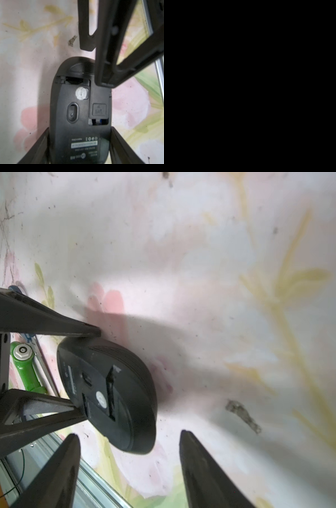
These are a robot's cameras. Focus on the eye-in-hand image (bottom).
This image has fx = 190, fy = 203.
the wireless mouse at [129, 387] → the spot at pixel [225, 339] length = 5 cm
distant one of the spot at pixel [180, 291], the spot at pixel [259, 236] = the spot at pixel [180, 291]
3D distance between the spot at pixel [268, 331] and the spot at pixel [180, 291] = 4 cm
